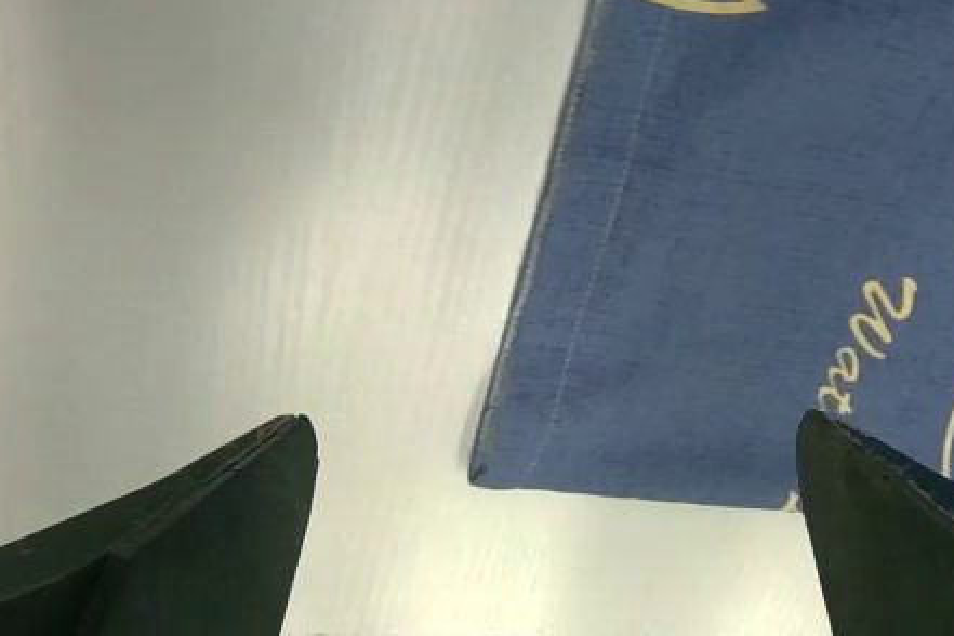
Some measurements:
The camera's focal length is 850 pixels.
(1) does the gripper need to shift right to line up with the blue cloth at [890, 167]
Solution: yes
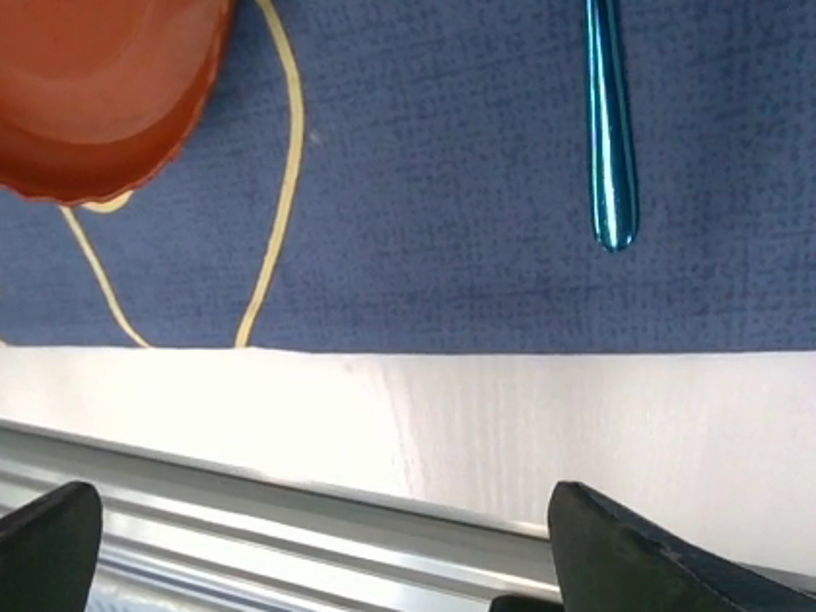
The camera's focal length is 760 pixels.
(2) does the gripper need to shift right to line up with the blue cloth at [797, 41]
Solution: yes
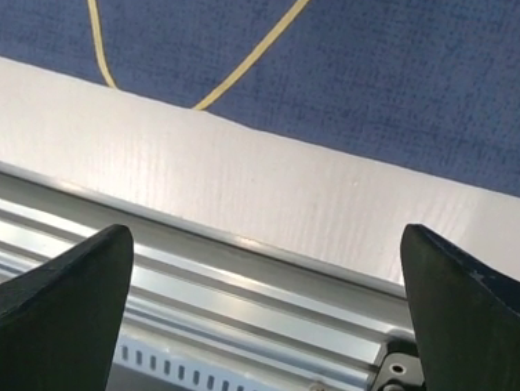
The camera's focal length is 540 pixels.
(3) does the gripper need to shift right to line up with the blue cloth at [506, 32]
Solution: yes
